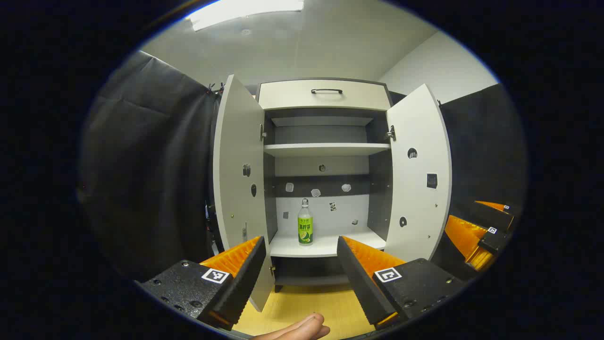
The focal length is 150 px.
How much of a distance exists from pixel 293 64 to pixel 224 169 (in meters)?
2.102

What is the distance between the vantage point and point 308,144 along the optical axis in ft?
1.668

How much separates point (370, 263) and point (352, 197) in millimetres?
694

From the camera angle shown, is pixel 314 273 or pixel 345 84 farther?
pixel 314 273

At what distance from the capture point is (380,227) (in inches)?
22.12

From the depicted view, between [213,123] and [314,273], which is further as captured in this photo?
[213,123]

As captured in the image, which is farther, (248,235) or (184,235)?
(184,235)

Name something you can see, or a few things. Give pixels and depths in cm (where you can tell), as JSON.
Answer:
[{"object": "green-labelled clear bottle", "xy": [305, 223]}, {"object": "open white two-door cabinet", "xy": [325, 94], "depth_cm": 47.4}]

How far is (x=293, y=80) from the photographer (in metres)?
0.484

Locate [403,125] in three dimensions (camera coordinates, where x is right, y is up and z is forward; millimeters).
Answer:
(320, 166, 373)

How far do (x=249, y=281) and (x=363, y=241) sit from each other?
24.30 inches

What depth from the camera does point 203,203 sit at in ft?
2.377

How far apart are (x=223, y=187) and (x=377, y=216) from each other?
649 millimetres

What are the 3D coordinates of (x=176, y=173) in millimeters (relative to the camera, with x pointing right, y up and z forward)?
(-587, -5, 530)

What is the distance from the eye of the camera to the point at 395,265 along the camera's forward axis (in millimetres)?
75

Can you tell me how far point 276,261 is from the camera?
0.593m

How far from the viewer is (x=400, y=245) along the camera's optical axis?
360 mm

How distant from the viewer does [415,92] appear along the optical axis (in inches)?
10.63
